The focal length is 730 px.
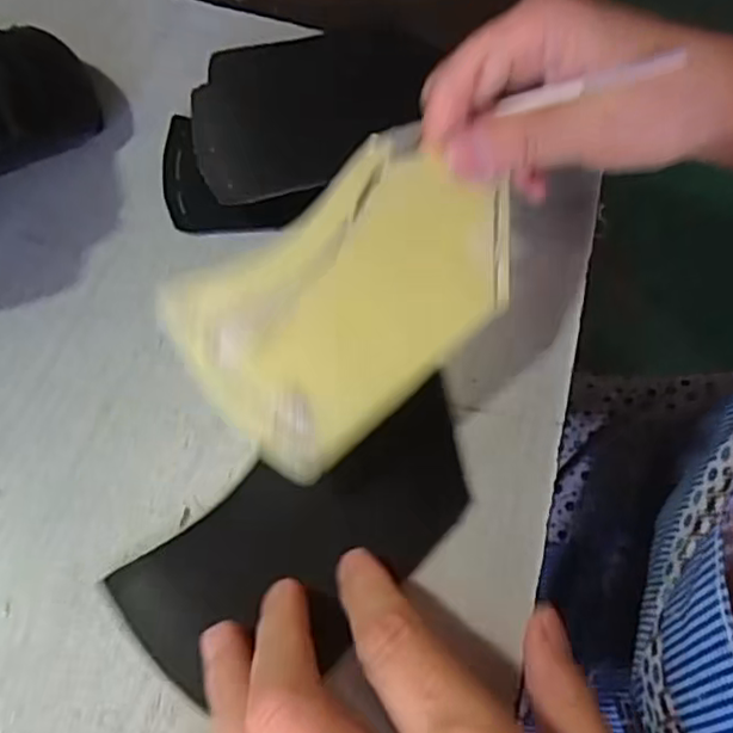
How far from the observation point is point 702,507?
9.84 inches

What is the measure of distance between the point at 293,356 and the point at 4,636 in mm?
128

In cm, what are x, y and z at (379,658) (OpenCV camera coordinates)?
(0.4, 7.8, 20.0)

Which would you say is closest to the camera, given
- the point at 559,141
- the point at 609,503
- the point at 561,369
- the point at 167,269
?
the point at 559,141

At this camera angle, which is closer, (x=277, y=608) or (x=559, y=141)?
(x=277, y=608)

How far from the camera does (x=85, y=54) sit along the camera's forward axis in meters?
0.389

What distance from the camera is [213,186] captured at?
32.8cm

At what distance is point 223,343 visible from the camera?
0.792ft

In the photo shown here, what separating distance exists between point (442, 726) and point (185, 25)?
378 mm

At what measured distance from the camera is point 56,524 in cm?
26.7

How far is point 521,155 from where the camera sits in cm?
26.3

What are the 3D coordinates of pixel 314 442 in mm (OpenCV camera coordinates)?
(-17, 25, 248)

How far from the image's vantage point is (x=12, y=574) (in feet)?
0.844

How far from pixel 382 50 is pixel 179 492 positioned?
25.0cm

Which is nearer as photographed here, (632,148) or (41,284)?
(632,148)

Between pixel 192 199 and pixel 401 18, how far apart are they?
0.221 meters

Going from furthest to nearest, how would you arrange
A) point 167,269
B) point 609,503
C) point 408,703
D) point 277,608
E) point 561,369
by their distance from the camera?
point 609,503 → point 167,269 → point 561,369 → point 277,608 → point 408,703

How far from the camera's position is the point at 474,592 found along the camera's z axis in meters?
0.250

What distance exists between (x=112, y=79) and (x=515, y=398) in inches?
10.63

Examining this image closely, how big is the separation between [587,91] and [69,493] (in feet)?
0.772

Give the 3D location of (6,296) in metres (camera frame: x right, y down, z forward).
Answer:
(-0.150, -0.030, 0.315)

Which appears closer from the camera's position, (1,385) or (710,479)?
(710,479)

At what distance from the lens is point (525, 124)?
10.27 inches
